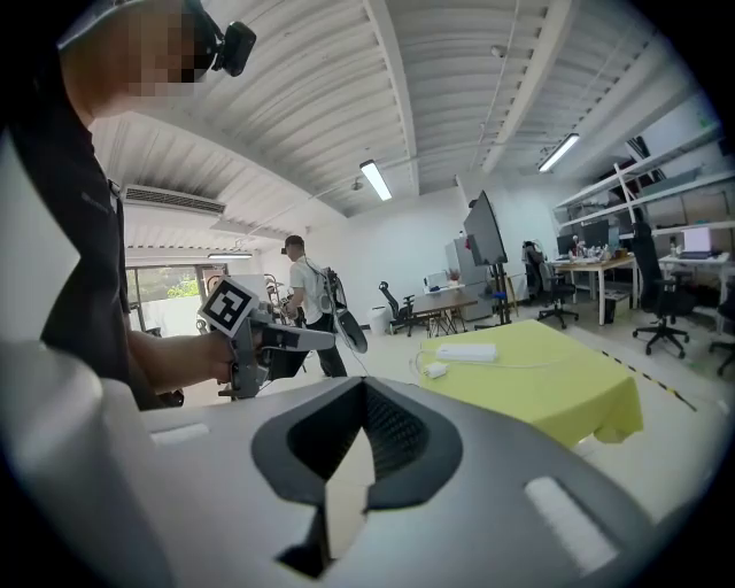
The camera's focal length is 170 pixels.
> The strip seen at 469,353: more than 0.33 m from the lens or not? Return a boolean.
True
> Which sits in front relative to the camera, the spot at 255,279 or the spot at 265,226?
The spot at 255,279
